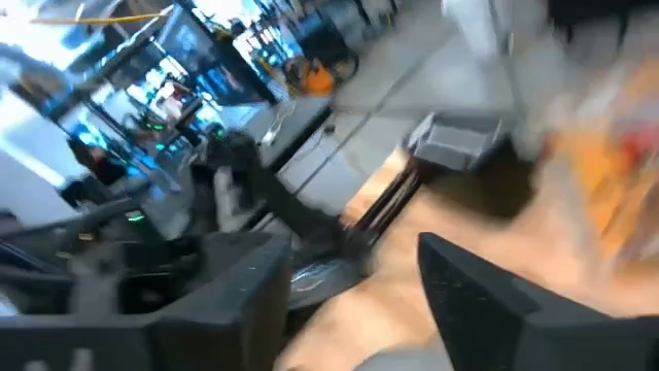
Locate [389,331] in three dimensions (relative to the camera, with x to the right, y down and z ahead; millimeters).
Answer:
(116, 262, 607)

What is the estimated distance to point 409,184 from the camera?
0.832m

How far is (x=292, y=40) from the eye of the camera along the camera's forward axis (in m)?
4.537

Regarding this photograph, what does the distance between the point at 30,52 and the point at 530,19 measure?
5.245 metres

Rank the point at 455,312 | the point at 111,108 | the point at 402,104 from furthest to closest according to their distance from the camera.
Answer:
the point at 111,108, the point at 402,104, the point at 455,312

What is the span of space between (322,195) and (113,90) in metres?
3.028

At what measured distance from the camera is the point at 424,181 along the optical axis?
0.766m

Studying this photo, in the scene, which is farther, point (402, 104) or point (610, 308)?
point (402, 104)

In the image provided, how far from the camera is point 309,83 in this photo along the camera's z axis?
4166 millimetres

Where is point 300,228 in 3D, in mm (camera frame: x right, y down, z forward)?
(-51, 79, 649)

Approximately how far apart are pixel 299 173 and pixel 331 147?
413mm

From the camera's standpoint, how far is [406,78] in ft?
11.245

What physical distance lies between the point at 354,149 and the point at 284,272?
117.15 inches

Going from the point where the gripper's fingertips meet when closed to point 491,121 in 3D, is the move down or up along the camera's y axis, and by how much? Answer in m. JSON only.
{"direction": "up", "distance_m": 0.137}

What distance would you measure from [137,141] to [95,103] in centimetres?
64.8

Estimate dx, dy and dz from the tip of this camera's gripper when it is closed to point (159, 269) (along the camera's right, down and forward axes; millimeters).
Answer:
(-113, 31, 93)

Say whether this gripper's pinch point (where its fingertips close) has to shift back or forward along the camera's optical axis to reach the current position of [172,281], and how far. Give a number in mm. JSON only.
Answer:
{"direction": "forward", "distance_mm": 98}

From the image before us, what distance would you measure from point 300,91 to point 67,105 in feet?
9.354

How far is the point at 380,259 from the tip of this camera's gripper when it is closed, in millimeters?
654

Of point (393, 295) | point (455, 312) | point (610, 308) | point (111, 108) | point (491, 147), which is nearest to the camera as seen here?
point (455, 312)

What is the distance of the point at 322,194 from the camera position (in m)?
2.845

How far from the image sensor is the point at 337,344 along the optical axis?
0.653 metres

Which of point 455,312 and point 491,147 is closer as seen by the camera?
point 455,312

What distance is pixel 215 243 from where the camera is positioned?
20.9 centimetres

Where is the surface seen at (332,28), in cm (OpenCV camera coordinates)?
(7.9, -218.4, 454.5)

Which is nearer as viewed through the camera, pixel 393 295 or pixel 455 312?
pixel 455 312

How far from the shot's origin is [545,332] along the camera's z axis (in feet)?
0.176
